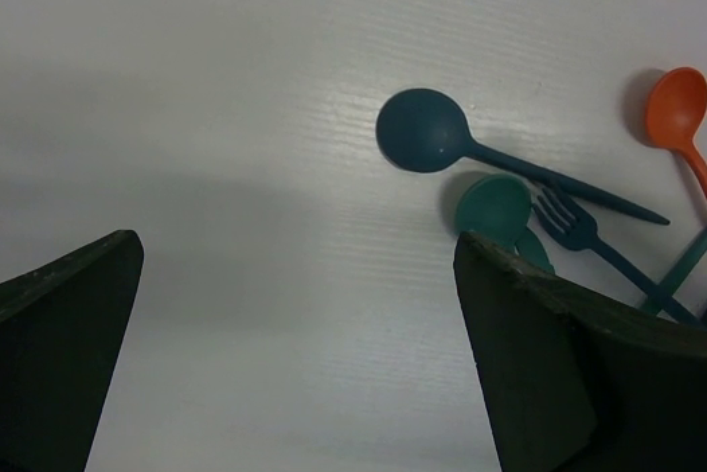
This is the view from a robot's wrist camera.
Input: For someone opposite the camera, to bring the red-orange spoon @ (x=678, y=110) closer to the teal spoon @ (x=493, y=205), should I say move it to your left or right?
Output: right
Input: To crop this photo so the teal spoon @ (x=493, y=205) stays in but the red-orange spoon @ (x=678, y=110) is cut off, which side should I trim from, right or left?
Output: right
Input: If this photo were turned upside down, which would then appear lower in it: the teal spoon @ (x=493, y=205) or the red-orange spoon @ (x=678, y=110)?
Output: the red-orange spoon
